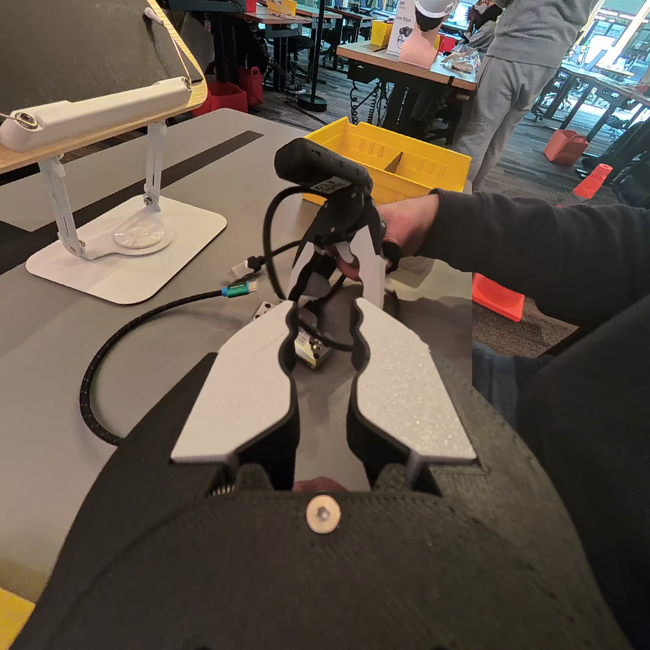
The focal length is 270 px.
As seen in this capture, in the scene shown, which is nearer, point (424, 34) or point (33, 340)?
point (33, 340)

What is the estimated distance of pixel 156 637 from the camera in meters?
0.04

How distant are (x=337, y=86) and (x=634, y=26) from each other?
4.25 metres

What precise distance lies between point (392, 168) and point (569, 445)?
56.2 centimetres

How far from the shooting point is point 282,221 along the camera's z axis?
19.31 inches

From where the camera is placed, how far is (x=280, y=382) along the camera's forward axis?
81 millimetres

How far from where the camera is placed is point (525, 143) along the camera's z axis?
3.92 meters

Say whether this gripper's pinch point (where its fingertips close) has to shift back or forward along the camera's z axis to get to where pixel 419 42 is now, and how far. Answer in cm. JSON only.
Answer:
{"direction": "forward", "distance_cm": 121.6}

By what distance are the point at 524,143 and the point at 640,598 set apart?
533.6 cm

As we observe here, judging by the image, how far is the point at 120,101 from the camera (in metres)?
0.26

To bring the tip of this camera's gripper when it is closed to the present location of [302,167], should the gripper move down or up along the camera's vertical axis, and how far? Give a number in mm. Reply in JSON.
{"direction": "up", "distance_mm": 135}

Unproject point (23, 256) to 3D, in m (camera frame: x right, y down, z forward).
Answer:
(-0.388, -0.088, 0.351)

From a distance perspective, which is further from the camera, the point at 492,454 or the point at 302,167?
the point at 302,167

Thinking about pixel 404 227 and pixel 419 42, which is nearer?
pixel 404 227

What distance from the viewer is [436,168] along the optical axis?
23.22 inches

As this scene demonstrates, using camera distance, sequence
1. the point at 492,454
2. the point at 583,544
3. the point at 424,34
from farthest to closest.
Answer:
the point at 424,34, the point at 583,544, the point at 492,454

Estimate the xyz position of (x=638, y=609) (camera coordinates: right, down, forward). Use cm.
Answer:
(21.5, 19.5, 18.6)

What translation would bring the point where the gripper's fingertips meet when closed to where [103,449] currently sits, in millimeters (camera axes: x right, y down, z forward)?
(-189, 117, 90)

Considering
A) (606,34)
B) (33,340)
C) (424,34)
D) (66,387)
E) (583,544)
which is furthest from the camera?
(606,34)

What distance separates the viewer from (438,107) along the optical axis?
4.971 ft

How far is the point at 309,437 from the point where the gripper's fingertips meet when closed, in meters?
0.17

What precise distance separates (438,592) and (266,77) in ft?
16.92

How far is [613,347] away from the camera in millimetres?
244

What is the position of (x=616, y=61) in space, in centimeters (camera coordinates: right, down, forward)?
(427.0, -385.9, 398.8)

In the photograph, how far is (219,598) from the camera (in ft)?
0.13

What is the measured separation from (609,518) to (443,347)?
203 millimetres

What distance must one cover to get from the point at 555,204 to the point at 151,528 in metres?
3.61
